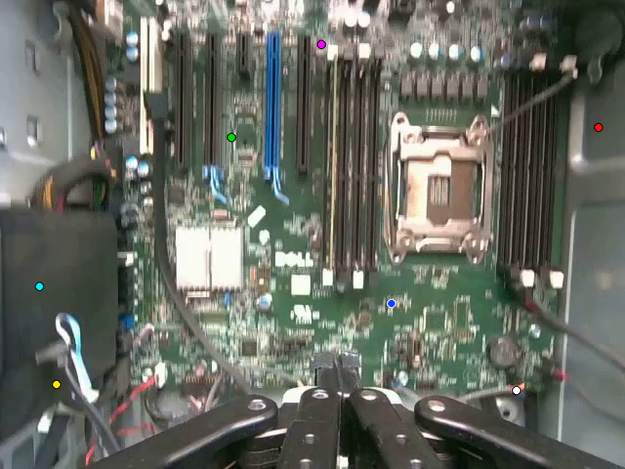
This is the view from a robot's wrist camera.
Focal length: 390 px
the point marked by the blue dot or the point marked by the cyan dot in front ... point marked by the cyan dot
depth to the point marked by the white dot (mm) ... 274
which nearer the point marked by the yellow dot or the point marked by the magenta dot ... point marked by the yellow dot
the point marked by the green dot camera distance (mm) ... 267
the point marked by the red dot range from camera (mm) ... 252
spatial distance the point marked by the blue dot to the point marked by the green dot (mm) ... 162
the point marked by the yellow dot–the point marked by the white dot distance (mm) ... 290
